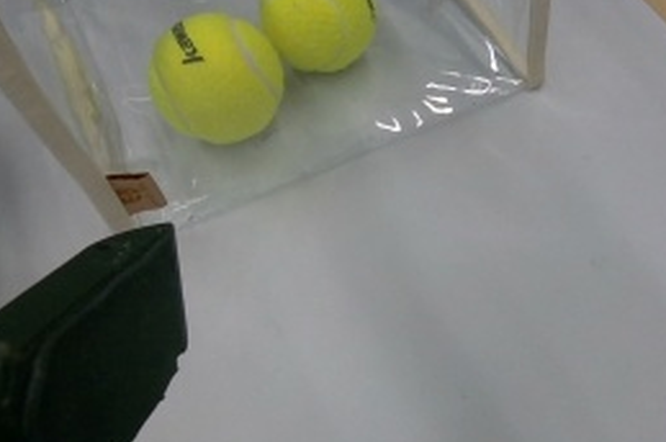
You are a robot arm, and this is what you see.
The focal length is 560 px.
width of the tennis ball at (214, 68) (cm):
7
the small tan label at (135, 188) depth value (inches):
10
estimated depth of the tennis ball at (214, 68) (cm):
26
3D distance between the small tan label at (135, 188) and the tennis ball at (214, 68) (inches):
3
